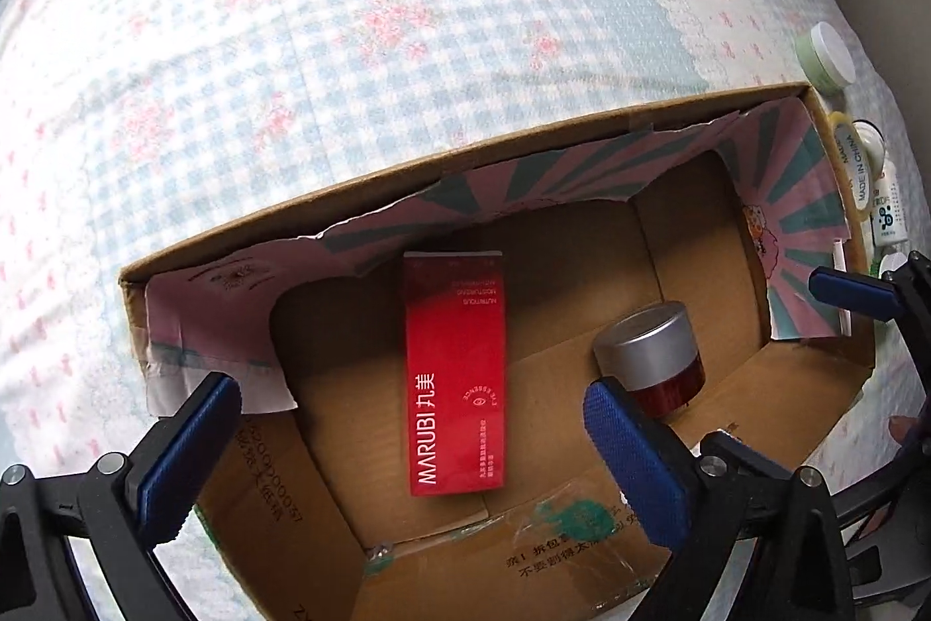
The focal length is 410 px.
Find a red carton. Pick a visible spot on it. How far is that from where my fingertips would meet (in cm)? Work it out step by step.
Where the fingertips would meet: at (414, 368), depth ≈ 13.1 cm
Red carton: at (457, 374), depth ≈ 15.7 cm
Forward = object depth - fingertip depth = 15.7 - 13.1 = 2.6 cm
Right of the fingertips ≈ 1.7 cm
Down from the fingertips ≈ 1.0 cm
Straight-line distance = √(forward² + right² + down²) = √(2.6² + 1.7² + 1.0²) = 3.3 cm
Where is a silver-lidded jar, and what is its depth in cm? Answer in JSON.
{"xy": [653, 354], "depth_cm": 15.8}
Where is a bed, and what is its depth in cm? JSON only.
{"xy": [282, 75], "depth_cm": 20.9}
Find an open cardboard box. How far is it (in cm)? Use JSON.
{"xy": [295, 579], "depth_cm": 11.7}
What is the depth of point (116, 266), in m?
0.199
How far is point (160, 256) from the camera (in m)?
0.103
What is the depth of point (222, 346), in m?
0.141
